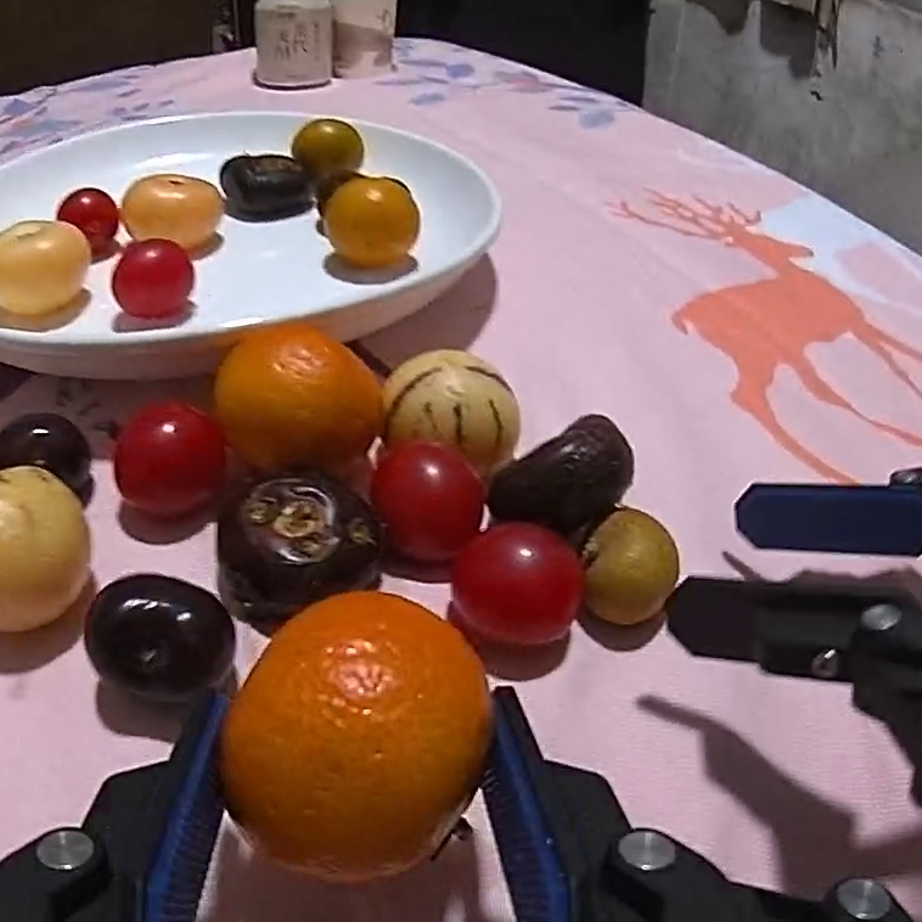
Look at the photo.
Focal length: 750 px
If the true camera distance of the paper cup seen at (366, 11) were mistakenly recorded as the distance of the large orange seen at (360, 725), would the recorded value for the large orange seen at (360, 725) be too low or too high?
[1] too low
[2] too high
[2] too high
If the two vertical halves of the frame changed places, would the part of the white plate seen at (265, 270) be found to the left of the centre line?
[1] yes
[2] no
[2] no
